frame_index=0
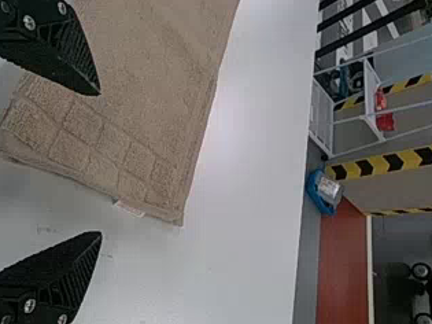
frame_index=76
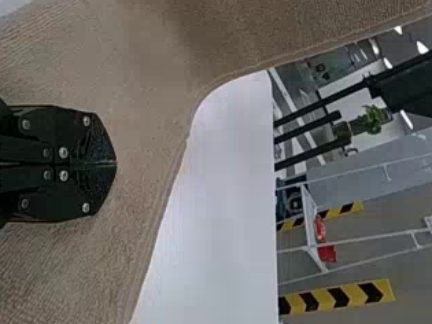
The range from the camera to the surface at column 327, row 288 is 75 inches.
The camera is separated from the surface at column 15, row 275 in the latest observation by 6 inches.
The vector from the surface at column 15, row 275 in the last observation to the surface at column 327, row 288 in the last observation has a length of 82 inches.
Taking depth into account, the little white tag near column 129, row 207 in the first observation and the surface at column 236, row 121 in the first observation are 8 inches apart.
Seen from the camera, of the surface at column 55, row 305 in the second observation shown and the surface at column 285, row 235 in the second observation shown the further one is the surface at column 285, row 235 in the second observation shown.
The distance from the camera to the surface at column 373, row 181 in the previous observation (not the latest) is 88 inches.
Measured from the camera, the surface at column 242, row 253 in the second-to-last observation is 14 inches away.
